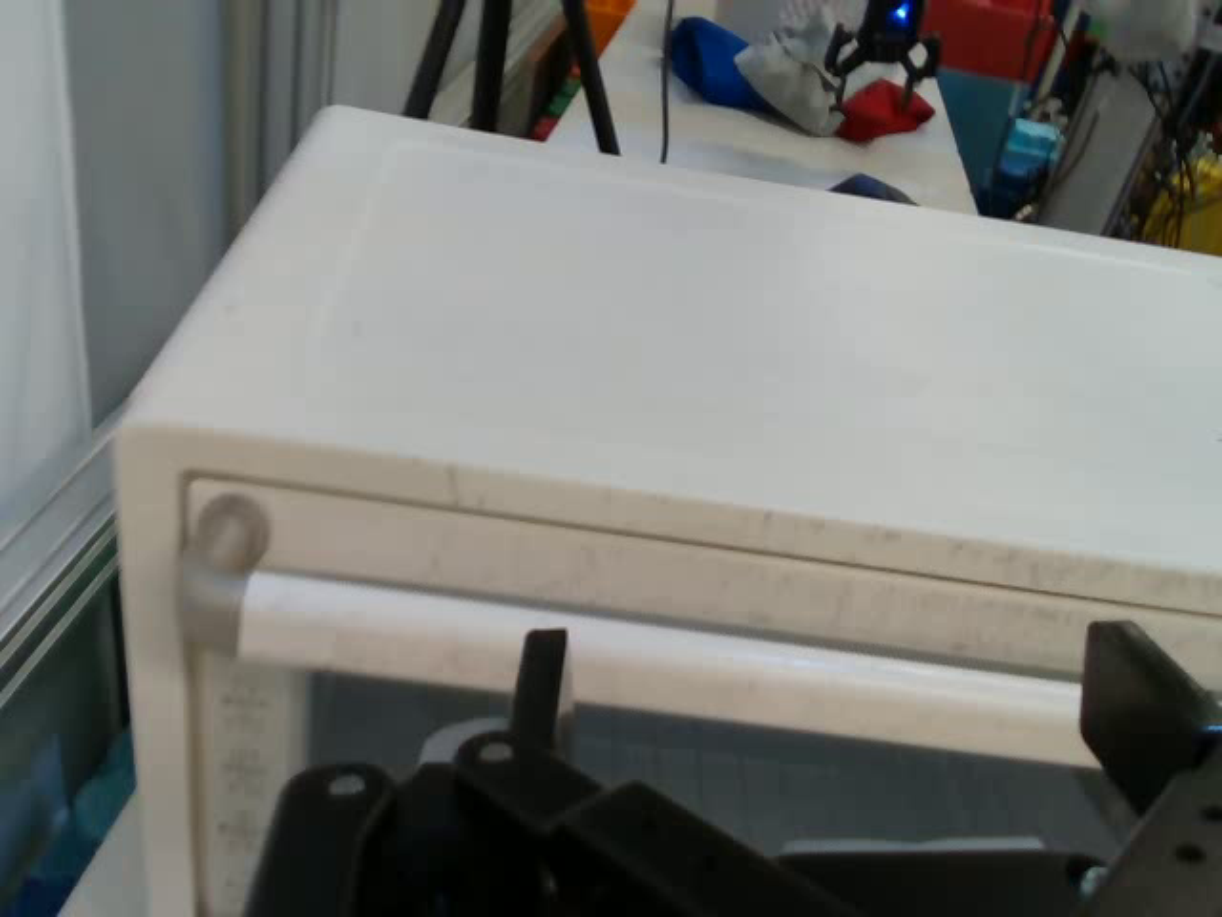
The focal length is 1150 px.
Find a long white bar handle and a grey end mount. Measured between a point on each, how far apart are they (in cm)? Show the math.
Long white bar handle: pixel (671, 660), depth ≈ 33.1 cm
Grey end mount: pixel (228, 554), depth ≈ 33.8 cm
Gap in the image plane ≈ 13.2 cm
Depth gap = 33.8 − 33.1 = 0.7 cm
Distance = √(gap in the image plane² + depth gap²) = √(13.2² + 0.7²) = 13.2 cm
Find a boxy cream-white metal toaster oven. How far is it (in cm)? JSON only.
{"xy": [726, 365], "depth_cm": 44.5}
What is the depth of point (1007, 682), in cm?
34.8
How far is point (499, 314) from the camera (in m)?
0.45
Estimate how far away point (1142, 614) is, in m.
0.39
